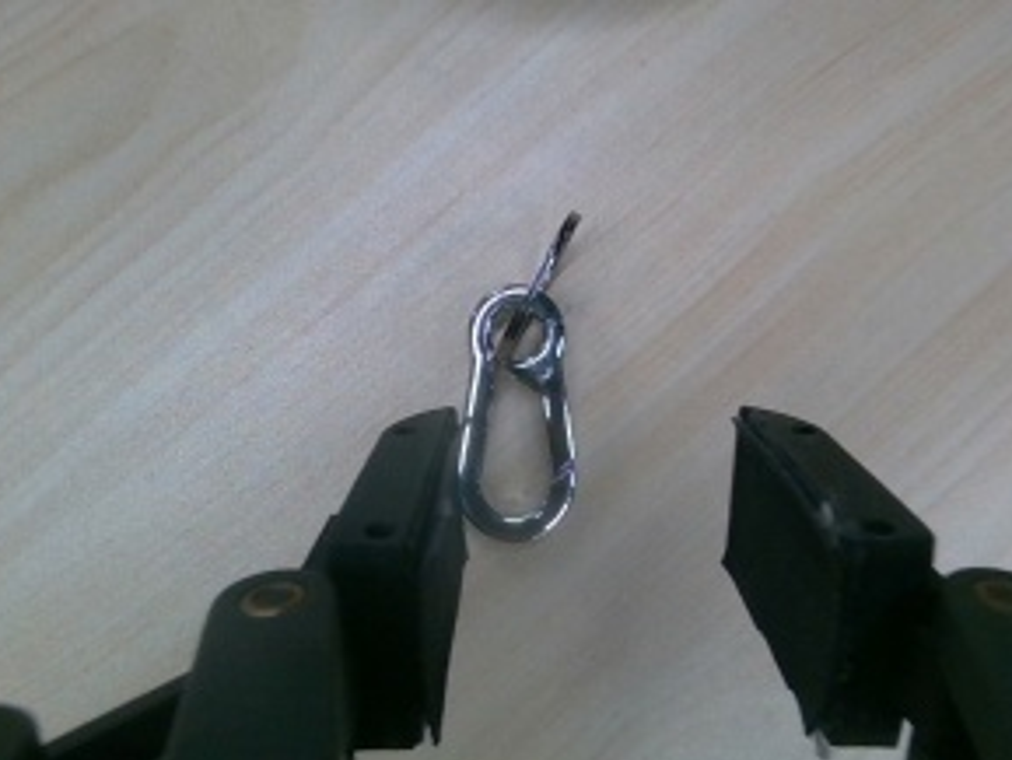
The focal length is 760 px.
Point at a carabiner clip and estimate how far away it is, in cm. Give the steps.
Position in the image: (537, 372)
Opposite edges: (518, 288), (518, 541)
Apparent size = 541 − 288 = 253 px
True size ≈ 4.9 cm
Depth = focal length × true size ÷ apparent size = 760 × 4.9 ÷ 253 = 14.7 cm
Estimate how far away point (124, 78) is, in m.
0.144
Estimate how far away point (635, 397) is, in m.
0.154
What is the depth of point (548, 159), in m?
0.153
